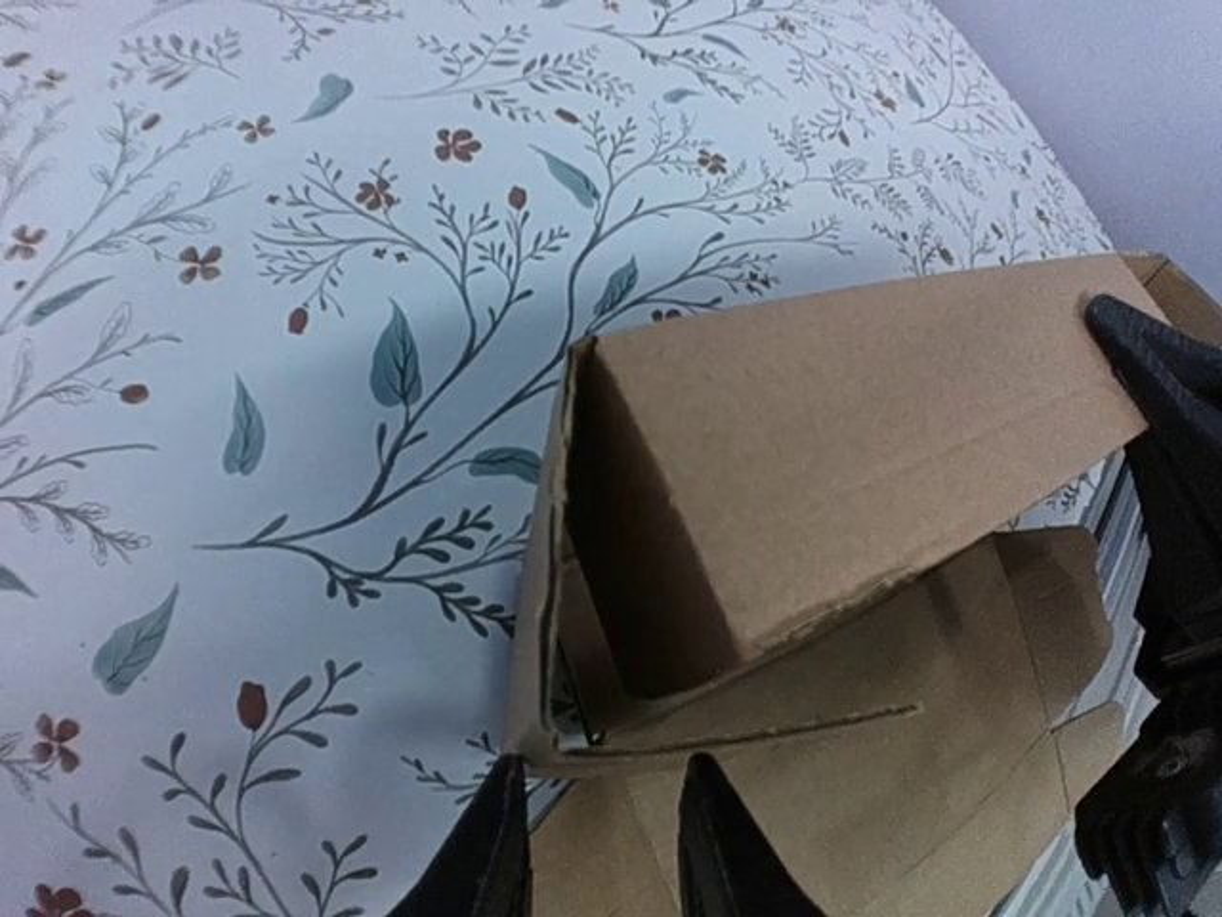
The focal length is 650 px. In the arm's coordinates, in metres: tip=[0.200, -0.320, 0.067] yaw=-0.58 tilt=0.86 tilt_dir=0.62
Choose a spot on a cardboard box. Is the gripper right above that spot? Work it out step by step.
Cardboard box: pixel (766, 472)
Going straight down, the gripper lands at: (507, 744)
Error right in the picture ~ 0.013 m
Error up in the picture ~ 0.046 m
Picture right, in the arm's axes = (cos(yaw), sin(yaw)) = (cos(-0.58), sin(-0.58)) = (0.836, -0.548)
Picture up, in the arm's axes = (-sin(yaw), cos(yaw)) = (0.548, 0.836)
Move = error right * picture right + error up * picture up = 0.013 * (0.836, -0.548) + 0.046 * (0.548, 0.836) = (0.036, 0.031) m
New position = tip + move = (0.200, -0.320) + (0.036, 0.031) = (0.236, -0.289) m
Length of the move = sqrt(0.036**2 + 0.031**2) = 0.048 m
Lined up (within 0.02 m)? 0.048 >= 0.02, so no
